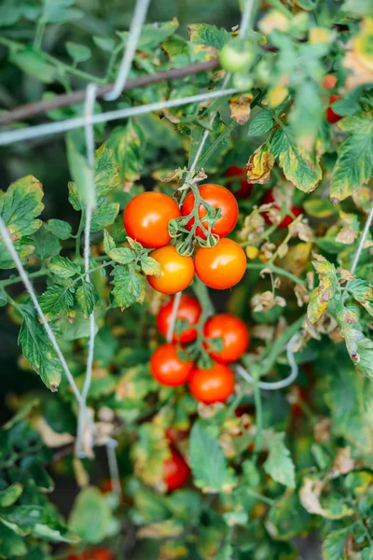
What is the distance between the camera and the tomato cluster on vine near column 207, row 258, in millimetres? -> 516 mm
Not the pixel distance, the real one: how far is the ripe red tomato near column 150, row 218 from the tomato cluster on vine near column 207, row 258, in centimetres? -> 4.7 cm
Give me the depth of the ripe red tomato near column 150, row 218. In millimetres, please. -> 510 mm
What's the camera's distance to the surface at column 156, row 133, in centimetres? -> 71.9 cm
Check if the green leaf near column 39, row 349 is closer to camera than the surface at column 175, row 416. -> yes
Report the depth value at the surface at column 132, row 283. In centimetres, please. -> 51.6 cm
